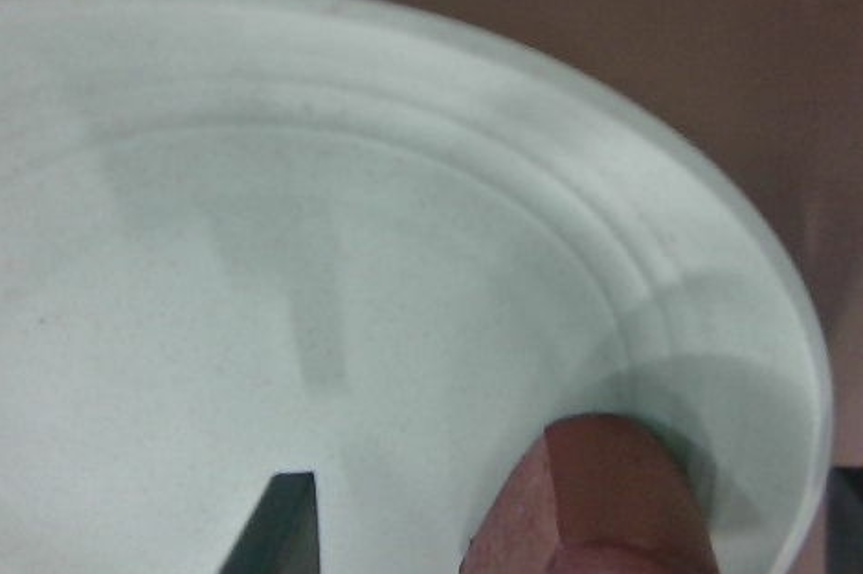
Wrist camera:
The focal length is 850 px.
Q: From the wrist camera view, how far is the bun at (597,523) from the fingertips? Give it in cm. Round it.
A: approx 2 centimeters
